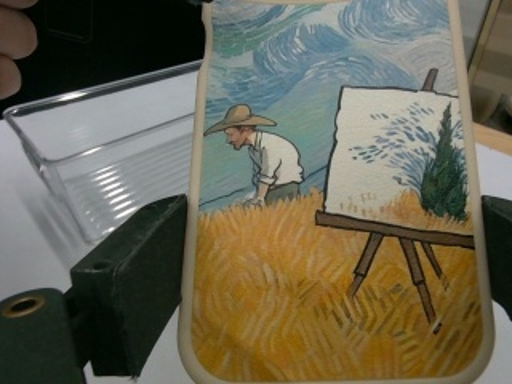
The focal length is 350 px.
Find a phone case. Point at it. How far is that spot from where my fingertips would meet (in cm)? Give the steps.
Where the fingertips would meet: at (327, 218), depth ≈ 11.2 cm
Phone case: at (336, 284), depth ≈ 8.1 cm
Forward = object depth - fingertip depth = 8.1 - 11.2 = -3.1 cm
Right of the fingertips ≈ 0.0 cm
Down from the fingertips ≈ 1.3 cm
Straight-line distance = sqrt(forward^2 + right^2 + down^2) = sqrt((-3.1)^2 + 0.0^2 + 1.3^2) = 3.4 cm
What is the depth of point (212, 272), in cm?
8.3
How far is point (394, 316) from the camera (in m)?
0.080
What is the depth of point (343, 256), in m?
0.081
